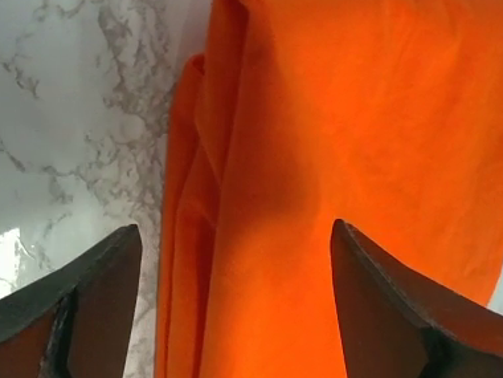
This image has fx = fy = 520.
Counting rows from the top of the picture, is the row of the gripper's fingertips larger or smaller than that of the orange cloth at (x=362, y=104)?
The row number is larger for the gripper's fingertips.
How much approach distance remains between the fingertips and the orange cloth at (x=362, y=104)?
The forward offset of the orange cloth at (x=362, y=104) from the gripper's fingertips along the tool axis is 5.5cm.
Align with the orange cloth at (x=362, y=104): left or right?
To center on the orange cloth at (x=362, y=104), the arm must translate right.
